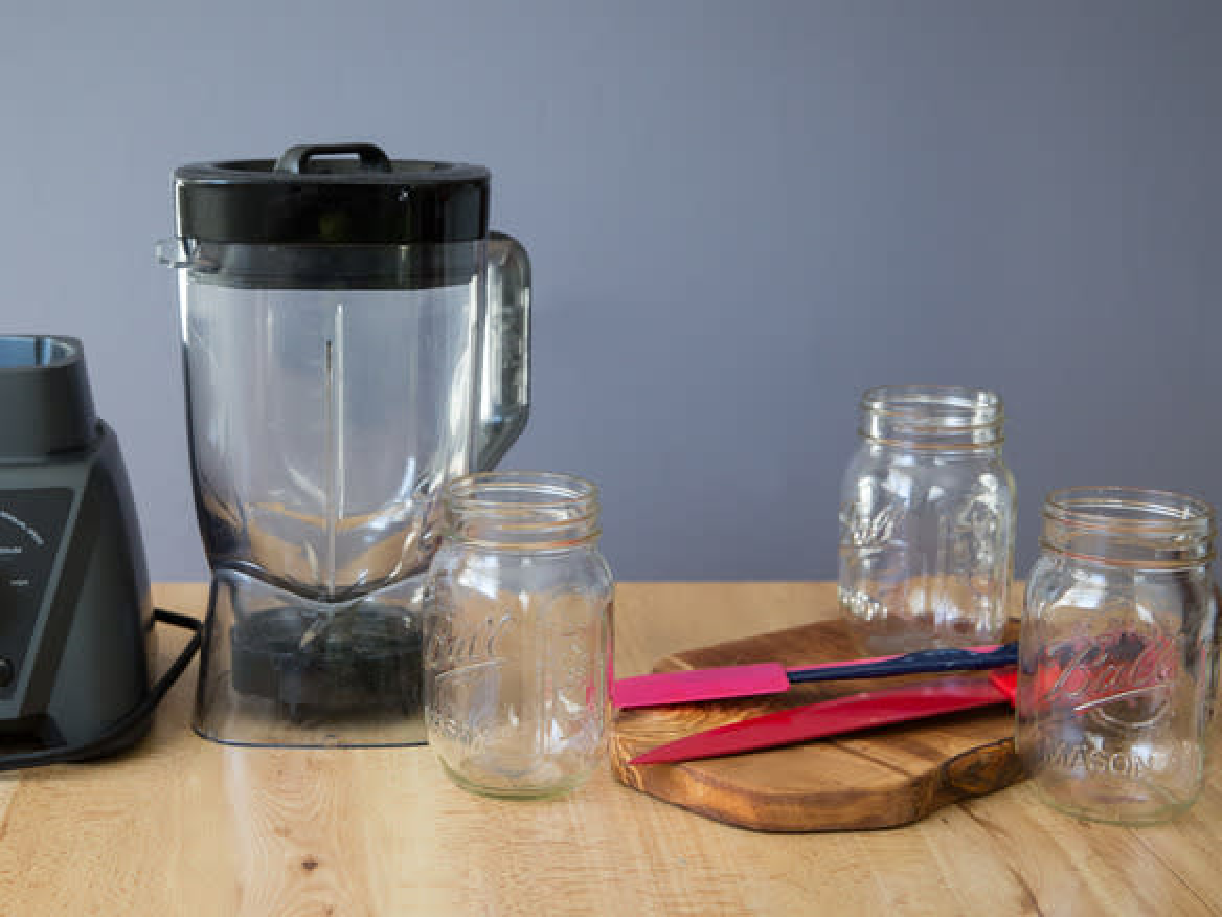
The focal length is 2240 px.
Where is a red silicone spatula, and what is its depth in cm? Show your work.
Location: (791, 677)
Edges: (612, 694), (1017, 652)
Size in the image = sqrt((1017 - 612)^2 + (694 - 652)^2) = 407 px
Physical size ≈ 20.8 cm
Depth = focal length * physical size / size in the image = 2240 * 20.8 / 407 = 114.5 cm
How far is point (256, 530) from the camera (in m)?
1.159
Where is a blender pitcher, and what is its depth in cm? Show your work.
Location: (335, 421)
Edges: (302, 744), (360, 145)
Size in the image = sqrt((360 - 302)^2 + (744 - 145)^2) = 602 px
Physical size ≈ 30.8 cm
Depth = focal length * physical size / size in the image = 2240 * 30.8 / 602 = 114.6 cm
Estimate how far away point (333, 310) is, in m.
1.124
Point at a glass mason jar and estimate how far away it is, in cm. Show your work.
Location: (1120, 652)
Edges: (1107, 819), (1128, 488)
Size in the image = sqrt((1128 - 1107)^2 + (819 - 488)^2) = 332 px
Physical size ≈ 15.5 cm
Depth = focal length * physical size / size in the image = 2240 * 15.5 / 332 = 104.6 cm
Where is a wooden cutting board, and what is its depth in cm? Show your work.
Location: (825, 763)
Edges: (612, 737), (1017, 763)
Size in the image = sqrt((1017 - 612)^2 + (763 - 737)^2) = 406 px
Physical size ≈ 19.3 cm
Depth = focal length * physical size / size in the image = 2240 * 19.3 / 406 = 106.5 cm
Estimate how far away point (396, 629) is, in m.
1.155
